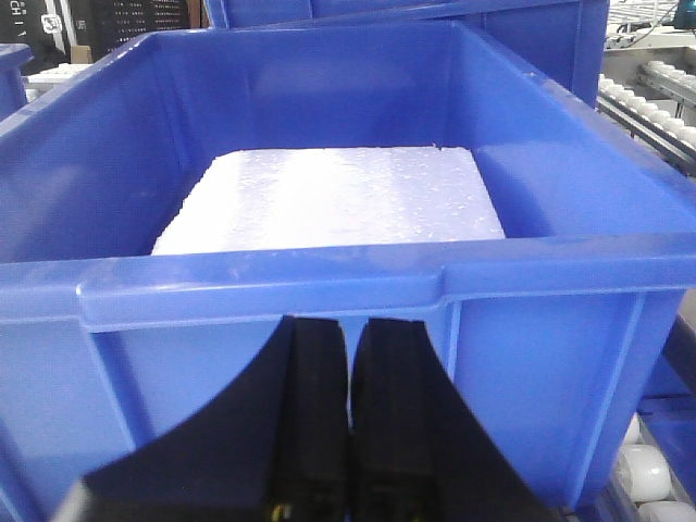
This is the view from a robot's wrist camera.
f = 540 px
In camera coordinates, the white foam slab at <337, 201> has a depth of 16.7 inches.
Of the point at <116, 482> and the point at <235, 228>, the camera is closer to the point at <116, 482>.
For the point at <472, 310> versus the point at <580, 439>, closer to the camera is the point at <472, 310>.
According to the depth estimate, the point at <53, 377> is 8.4 inches from the camera.
